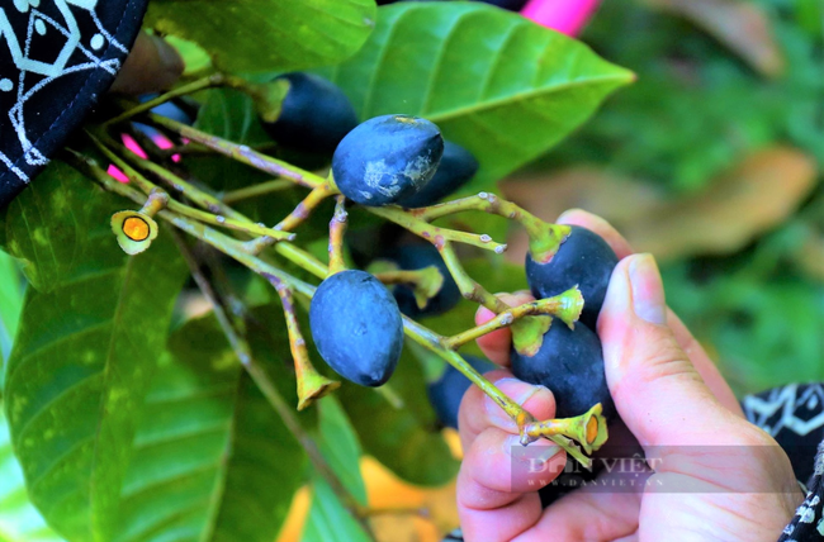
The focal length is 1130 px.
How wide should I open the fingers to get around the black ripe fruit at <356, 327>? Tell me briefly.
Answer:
About 0.026 m, judging by the image.
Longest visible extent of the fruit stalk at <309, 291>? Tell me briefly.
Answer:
About 0.186 m.
